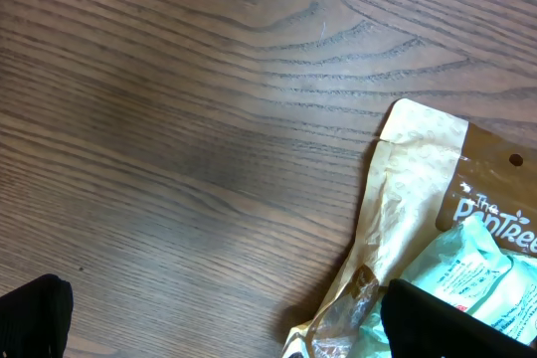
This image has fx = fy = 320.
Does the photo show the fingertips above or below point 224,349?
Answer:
above
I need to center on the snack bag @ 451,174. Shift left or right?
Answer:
right
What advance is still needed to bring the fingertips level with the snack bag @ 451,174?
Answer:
10.0cm
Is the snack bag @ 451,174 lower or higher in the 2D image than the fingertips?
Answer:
higher
